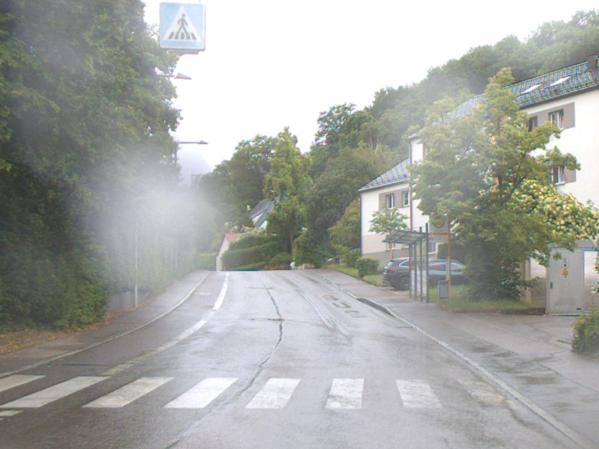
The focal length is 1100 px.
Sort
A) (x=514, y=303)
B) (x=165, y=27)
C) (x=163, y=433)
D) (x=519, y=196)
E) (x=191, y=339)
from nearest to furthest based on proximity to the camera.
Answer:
(x=163, y=433), (x=165, y=27), (x=191, y=339), (x=514, y=303), (x=519, y=196)

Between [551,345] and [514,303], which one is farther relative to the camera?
[514,303]

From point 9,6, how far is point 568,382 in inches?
394

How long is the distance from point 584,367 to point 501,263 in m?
24.0

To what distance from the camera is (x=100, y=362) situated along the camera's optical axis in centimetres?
1977

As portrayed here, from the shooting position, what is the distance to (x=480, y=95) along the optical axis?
133 feet

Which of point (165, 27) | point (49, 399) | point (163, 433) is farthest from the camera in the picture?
point (165, 27)

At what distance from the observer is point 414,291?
49.2 metres

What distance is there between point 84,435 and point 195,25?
9.18m

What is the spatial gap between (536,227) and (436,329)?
34.4 feet

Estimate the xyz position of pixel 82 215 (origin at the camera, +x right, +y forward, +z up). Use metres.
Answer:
(-5.25, 27.66, 0.19)

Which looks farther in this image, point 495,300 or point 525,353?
point 495,300

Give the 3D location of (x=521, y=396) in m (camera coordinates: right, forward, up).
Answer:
(2.92, 14.23, -2.17)

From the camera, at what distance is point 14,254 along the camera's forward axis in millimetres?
23823

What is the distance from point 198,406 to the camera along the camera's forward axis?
13650 millimetres

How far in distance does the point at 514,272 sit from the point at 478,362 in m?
22.6

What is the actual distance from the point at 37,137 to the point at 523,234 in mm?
20761

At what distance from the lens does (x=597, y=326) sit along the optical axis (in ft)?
65.9

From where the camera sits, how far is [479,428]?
1156cm

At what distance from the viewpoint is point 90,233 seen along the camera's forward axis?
101 ft

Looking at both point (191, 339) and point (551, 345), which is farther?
point (191, 339)

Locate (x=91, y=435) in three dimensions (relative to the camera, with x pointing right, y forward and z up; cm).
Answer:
(-208, 1128, -203)

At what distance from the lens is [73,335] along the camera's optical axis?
26.5 m
